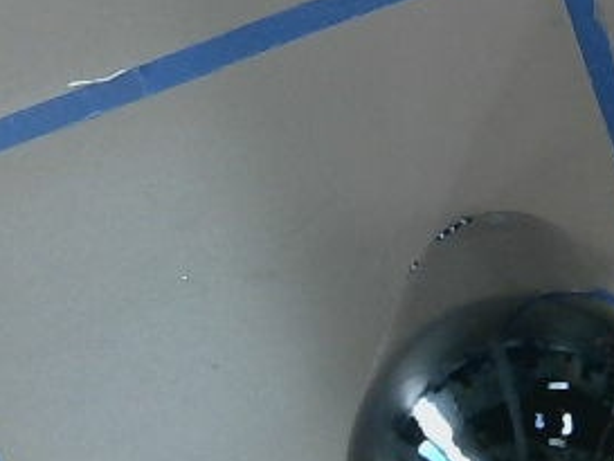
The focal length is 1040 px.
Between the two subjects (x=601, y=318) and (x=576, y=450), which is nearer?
(x=576, y=450)

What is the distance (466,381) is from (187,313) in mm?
187

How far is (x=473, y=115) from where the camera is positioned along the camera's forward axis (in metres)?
0.34

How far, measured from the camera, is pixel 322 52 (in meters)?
0.34

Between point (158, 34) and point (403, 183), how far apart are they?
92 mm

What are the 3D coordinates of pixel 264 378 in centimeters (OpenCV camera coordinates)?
(-1.4, 5.1, 36.1)

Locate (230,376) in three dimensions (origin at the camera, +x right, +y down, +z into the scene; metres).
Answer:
(-0.025, 0.050, 0.362)

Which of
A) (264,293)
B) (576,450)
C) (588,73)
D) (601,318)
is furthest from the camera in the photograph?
(264,293)

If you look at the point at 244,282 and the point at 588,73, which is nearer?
the point at 588,73

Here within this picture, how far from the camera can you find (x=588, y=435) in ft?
0.57

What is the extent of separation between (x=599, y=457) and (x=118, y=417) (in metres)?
0.23

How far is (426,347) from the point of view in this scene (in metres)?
0.20

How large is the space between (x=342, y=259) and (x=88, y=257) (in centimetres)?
8.4

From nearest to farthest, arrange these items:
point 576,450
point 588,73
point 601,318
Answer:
1. point 576,450
2. point 601,318
3. point 588,73

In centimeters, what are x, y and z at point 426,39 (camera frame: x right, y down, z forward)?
(3.9, -6.3, 33.8)

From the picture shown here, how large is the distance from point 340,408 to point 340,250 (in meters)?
0.06

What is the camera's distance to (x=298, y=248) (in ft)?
1.16

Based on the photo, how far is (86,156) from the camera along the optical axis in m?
0.36

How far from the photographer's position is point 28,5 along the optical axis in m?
0.35

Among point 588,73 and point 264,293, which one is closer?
point 588,73

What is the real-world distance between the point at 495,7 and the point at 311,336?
12.6 centimetres

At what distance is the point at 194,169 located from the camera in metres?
0.35

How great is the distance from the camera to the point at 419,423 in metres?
0.19
